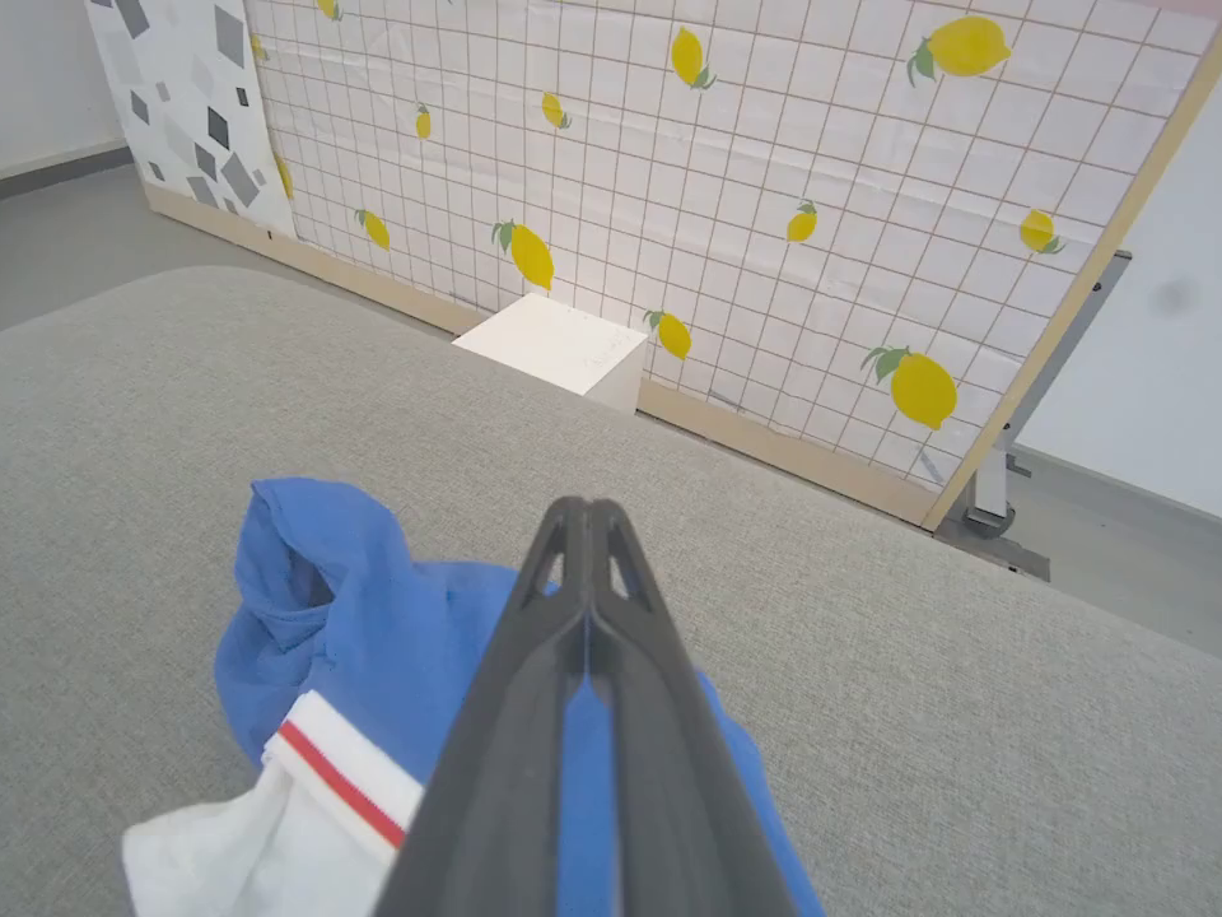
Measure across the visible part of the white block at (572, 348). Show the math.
True span ~ 22.5 cm
Edge pixels: (491, 318), (641, 375)
Apparent span = sqrt((641 - 491)**2 + (375 - 318)**2) = 160 px
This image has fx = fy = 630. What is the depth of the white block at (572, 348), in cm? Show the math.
Depth = focal length * true span / apparent span = 630 * 22.5 / 160 = 88.6 cm
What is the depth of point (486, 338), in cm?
85.3
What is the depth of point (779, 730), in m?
0.250
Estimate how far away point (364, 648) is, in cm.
19.0
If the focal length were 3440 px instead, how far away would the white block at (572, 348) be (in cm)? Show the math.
Depth = focal length * true span / apparent span = 3440 * 22.5 / 160 = 483.8 cm
